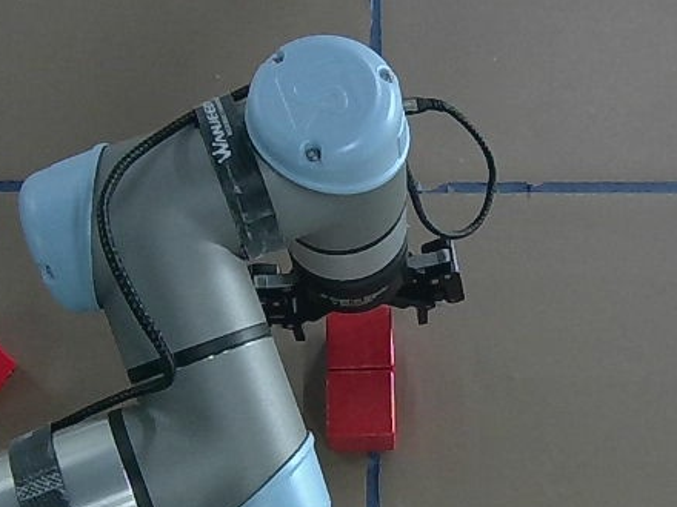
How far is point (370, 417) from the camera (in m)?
0.78
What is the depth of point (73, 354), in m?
0.84
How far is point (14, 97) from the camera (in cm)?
92.8
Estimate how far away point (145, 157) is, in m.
0.52
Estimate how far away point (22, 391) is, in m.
0.83
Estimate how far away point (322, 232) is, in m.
0.57
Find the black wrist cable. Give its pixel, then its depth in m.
(411, 105), 0.928 m
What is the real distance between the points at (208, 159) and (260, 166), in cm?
2.6
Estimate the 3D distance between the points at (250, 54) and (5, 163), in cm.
22.7
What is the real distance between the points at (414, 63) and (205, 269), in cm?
47.6
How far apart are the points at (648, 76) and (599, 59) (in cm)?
4.5
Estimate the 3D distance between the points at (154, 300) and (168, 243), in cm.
2.8
